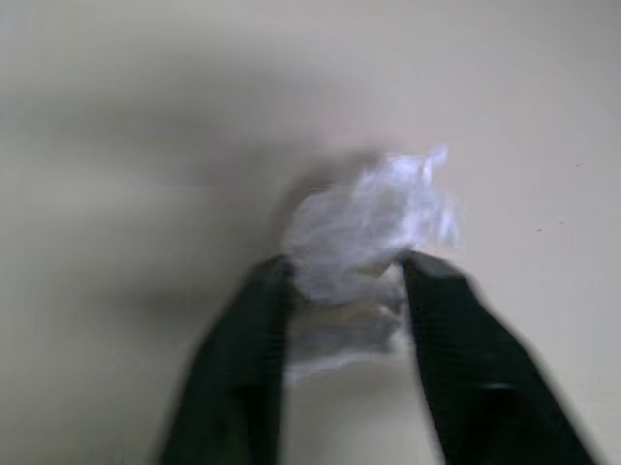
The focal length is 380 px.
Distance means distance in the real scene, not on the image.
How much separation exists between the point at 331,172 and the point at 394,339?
0.06 m

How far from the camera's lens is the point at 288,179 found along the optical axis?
125 millimetres

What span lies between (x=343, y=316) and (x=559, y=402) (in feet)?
0.15

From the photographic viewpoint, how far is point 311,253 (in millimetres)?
94

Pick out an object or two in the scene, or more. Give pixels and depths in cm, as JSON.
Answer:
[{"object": "blurred white wad", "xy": [364, 227], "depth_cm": 9.4}]

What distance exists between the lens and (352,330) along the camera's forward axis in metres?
0.10

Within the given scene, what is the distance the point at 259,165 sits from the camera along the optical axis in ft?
0.41

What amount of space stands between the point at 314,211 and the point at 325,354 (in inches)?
1.40

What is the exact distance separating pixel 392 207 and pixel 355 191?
1.0 cm

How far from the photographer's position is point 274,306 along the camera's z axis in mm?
76

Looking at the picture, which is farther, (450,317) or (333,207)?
(333,207)

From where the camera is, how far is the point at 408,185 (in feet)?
0.32

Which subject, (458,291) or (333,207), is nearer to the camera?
(458,291)

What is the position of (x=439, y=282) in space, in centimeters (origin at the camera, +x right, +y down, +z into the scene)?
(2.7, 1.1, 7.8)

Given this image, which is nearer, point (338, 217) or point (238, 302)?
point (238, 302)

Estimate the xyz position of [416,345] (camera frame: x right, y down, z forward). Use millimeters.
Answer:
(24, 25, 82)

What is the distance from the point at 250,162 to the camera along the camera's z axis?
123 mm

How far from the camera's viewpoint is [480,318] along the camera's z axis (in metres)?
0.07
